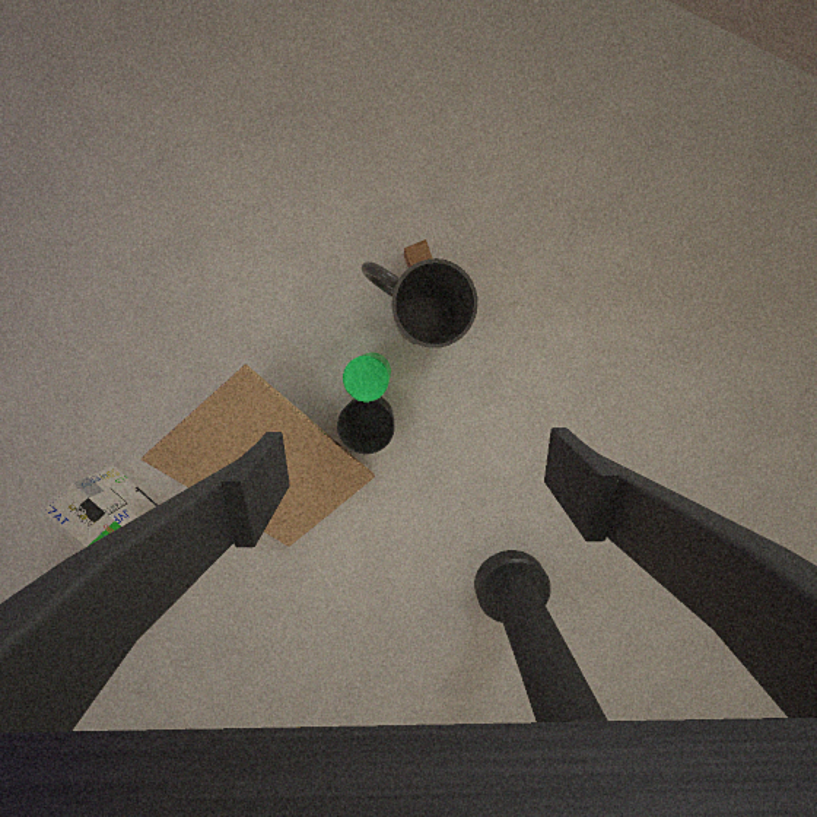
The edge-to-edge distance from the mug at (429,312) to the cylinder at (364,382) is 29 millimetres.
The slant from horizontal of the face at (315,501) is 20 degrees.
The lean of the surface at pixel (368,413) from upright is 90 degrees.
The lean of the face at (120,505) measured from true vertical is 0 degrees.
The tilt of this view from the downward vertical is 11 degrees.
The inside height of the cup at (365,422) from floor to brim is 40 millimetres.
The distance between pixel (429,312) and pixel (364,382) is 122 millimetres.
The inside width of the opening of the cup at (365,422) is 55 millimetres.
